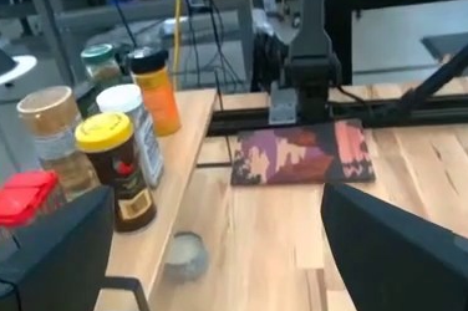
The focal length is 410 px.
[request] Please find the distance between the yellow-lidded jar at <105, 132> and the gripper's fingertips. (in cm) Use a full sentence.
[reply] The separation between the fingertips and the yellow-lidded jar at <105, 132> measures 23.8 cm.
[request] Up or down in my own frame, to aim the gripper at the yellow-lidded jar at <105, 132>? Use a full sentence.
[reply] To aim directly at the yellow-lidded jar at <105, 132>, the end effector must shift, in its own frame, down.
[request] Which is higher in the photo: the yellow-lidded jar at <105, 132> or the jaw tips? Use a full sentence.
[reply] In the photo, the yellow-lidded jar at <105, 132> appears higher than the jaw tips.
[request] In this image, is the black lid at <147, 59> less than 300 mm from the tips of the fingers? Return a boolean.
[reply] false
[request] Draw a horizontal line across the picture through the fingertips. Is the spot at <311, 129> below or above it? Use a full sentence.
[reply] The spot at <311, 129> appears above the fingertips in the picture.
